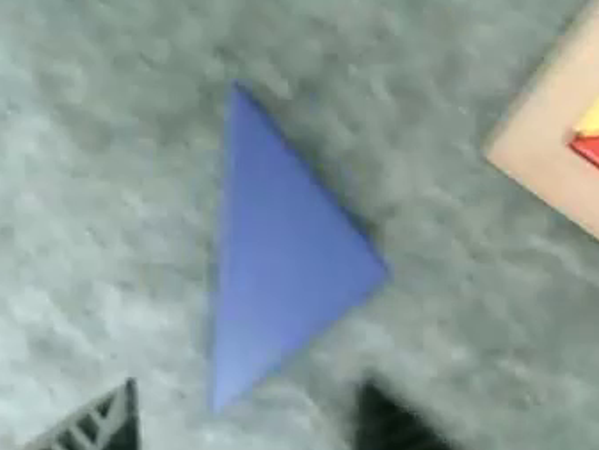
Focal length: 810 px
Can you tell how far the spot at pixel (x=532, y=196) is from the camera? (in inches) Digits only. 6.4
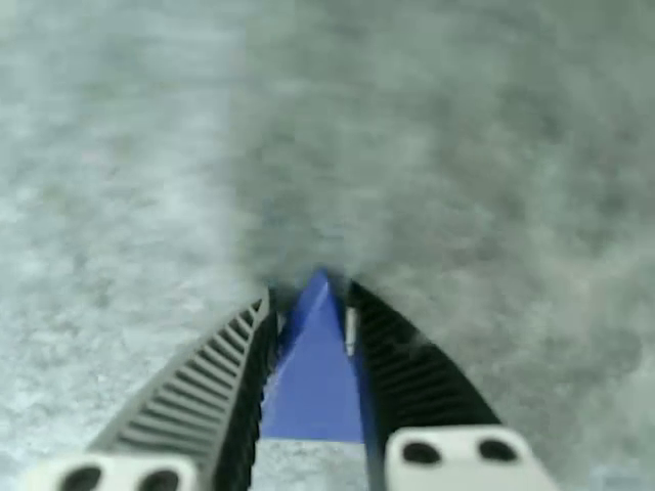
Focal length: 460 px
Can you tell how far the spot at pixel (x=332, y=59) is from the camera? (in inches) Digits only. 3.0
